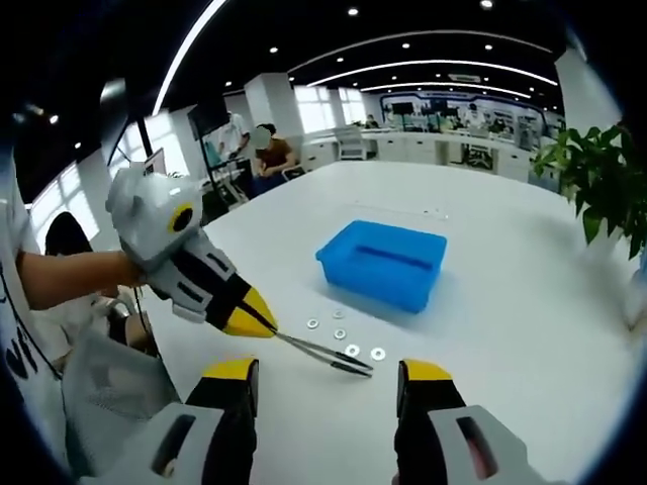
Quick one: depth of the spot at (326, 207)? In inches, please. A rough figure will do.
~24 inches
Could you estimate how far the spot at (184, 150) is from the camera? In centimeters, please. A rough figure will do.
~332 centimeters
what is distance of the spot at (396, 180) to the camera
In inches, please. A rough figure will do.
~28 inches
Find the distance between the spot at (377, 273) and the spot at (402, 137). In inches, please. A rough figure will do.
~101 inches
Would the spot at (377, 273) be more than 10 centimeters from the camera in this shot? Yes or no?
Yes
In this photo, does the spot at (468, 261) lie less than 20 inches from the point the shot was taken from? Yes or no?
Yes
